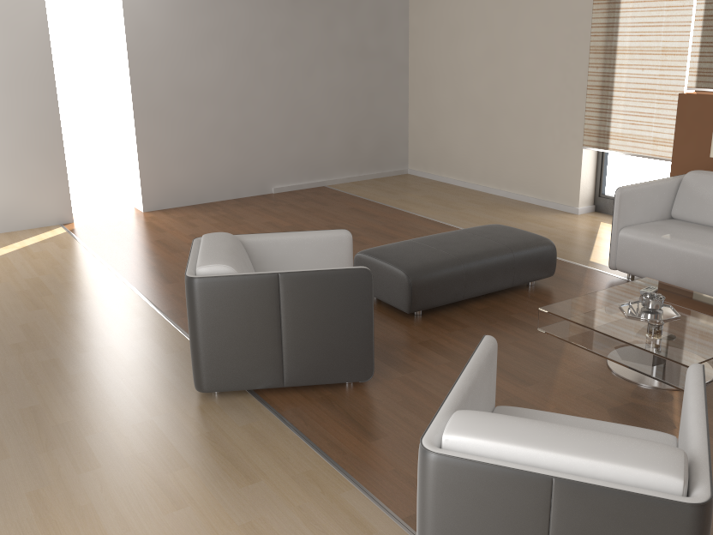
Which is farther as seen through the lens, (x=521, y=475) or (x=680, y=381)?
(x=680, y=381)

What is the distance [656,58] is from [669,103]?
0.39m

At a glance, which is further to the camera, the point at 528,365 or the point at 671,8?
the point at 671,8

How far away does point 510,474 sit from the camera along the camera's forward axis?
80.0 inches

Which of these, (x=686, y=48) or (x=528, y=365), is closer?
(x=528, y=365)

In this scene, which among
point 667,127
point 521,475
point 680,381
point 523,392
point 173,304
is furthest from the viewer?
point 667,127

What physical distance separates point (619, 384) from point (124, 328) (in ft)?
9.58

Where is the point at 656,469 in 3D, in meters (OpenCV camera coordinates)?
(0.76, 0.51, 1.95)

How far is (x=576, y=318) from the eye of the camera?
3996 millimetres

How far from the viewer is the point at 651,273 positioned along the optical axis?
17.2ft

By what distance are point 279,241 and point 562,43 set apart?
4156 mm

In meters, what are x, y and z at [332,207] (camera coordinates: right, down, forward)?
(-0.25, -0.62, 7.83)

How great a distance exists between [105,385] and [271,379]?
3.02 ft

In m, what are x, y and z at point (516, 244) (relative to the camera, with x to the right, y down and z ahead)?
(1.08, -0.15, 5.20)

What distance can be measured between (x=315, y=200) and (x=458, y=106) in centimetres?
194

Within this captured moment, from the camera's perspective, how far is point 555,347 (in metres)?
4.38

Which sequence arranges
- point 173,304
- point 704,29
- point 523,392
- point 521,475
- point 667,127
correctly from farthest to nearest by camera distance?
point 667,127
point 704,29
point 173,304
point 523,392
point 521,475

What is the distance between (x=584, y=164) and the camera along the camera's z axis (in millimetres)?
7229

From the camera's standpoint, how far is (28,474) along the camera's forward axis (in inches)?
126

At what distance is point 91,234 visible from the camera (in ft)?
22.8

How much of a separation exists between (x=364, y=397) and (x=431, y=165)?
223 inches

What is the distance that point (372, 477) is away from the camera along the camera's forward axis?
3152mm

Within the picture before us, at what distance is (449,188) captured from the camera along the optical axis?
8617mm
